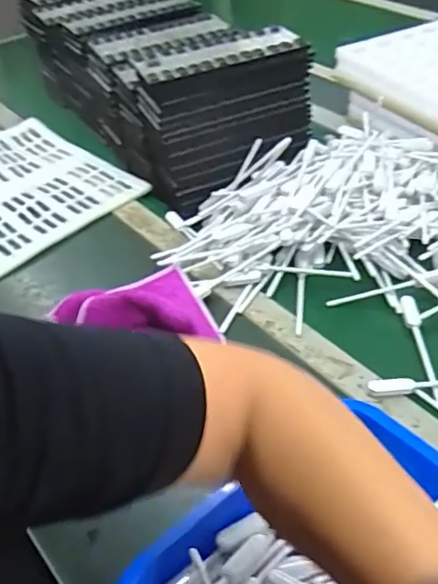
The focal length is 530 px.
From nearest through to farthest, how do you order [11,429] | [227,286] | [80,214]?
[11,429]
[227,286]
[80,214]

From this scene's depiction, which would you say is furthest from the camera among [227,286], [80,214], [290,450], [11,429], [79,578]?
[80,214]

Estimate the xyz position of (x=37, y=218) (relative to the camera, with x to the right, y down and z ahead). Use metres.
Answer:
(-0.245, -0.094, 0.740)

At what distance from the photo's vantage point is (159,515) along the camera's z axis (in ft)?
1.407

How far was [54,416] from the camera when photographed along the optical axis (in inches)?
8.68

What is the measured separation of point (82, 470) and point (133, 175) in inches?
24.85

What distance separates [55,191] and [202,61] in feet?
0.945

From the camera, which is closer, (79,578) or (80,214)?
(79,578)

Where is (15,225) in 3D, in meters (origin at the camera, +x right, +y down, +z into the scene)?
(-0.274, -0.084, 0.737)

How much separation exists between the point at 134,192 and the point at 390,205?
1.159 feet

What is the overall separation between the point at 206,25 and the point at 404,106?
30.2cm

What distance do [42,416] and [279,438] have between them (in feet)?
0.385

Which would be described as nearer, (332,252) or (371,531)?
(371,531)

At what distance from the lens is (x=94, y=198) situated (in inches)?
30.44

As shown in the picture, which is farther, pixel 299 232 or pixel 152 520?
pixel 299 232

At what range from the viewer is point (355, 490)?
24.1cm

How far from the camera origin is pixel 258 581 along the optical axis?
0.364 meters

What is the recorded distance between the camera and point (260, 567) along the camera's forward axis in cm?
37.0

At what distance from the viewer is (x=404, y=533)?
0.222 m

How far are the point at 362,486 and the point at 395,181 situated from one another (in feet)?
1.706

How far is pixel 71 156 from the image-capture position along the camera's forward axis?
863mm

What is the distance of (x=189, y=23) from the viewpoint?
0.802 meters

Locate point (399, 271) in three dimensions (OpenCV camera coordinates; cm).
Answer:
(21.1, -2.0, 62.1)
